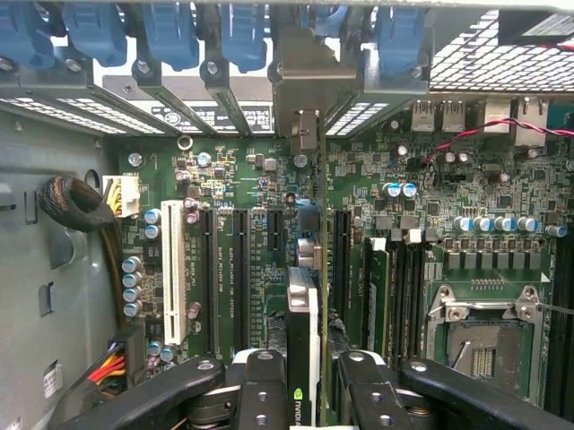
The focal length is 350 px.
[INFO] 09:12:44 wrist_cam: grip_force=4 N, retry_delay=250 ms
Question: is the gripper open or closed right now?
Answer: closed on a card

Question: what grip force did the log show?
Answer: 4 N

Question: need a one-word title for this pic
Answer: Motherboard

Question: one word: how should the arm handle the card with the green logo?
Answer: Gently

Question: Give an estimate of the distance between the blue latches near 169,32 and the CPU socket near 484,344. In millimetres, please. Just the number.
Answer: 246

